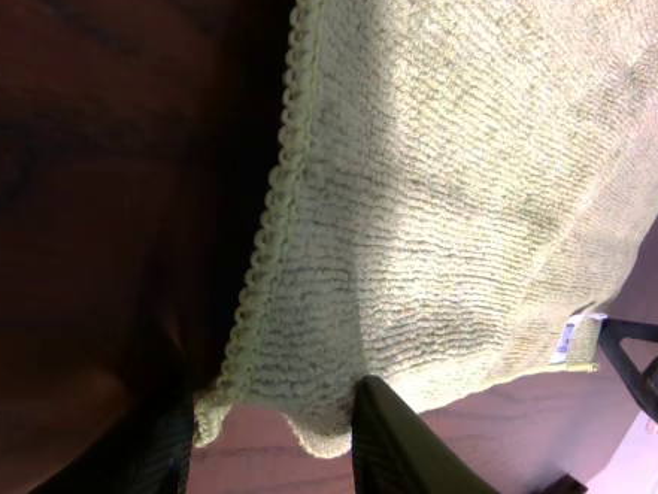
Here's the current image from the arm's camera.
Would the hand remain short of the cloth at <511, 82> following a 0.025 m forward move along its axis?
yes
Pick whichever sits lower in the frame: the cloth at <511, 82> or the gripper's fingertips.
the gripper's fingertips
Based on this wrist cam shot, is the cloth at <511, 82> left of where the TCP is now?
no
